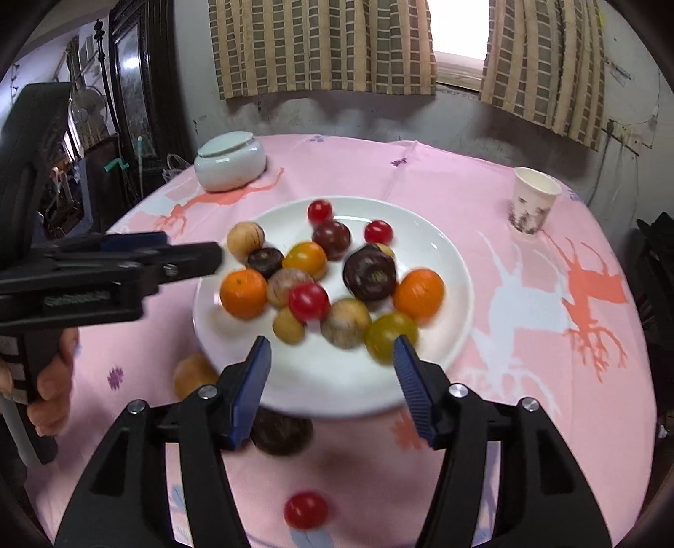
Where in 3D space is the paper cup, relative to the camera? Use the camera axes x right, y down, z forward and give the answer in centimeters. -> [24.7, -10.2, 23.0]
